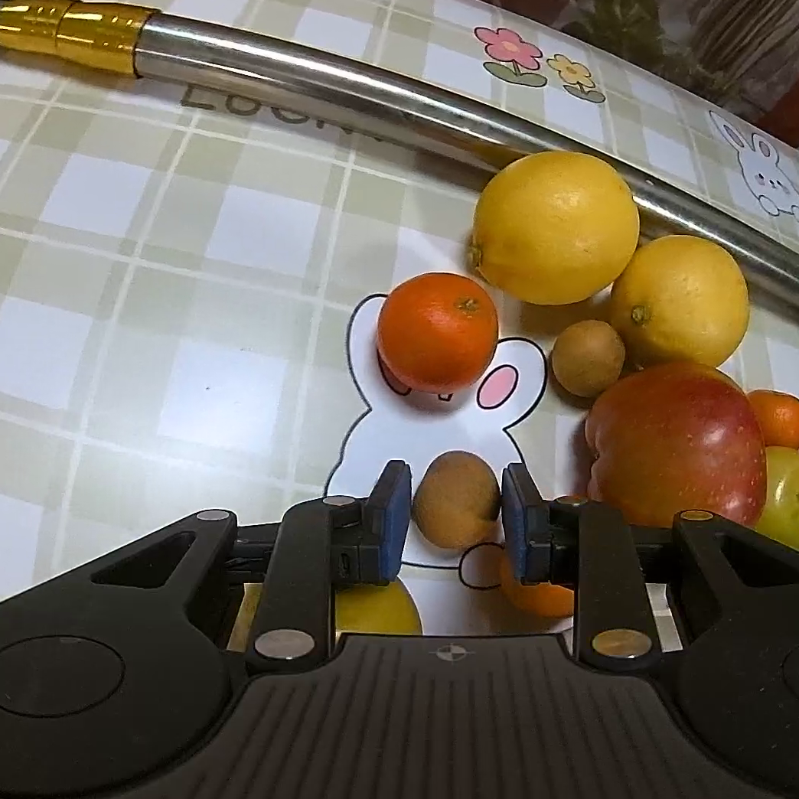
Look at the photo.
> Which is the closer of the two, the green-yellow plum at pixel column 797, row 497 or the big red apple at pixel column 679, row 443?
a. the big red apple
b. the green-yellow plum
a. the big red apple
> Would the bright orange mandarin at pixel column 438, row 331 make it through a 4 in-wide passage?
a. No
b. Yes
b. Yes
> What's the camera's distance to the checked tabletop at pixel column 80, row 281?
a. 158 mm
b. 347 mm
a. 158 mm
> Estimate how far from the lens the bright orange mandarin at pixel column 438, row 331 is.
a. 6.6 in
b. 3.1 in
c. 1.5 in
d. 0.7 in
a. 6.6 in
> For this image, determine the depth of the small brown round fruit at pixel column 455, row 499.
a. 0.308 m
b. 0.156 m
b. 0.156 m
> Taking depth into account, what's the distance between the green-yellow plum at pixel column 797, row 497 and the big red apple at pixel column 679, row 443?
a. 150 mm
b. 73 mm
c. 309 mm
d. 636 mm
b. 73 mm
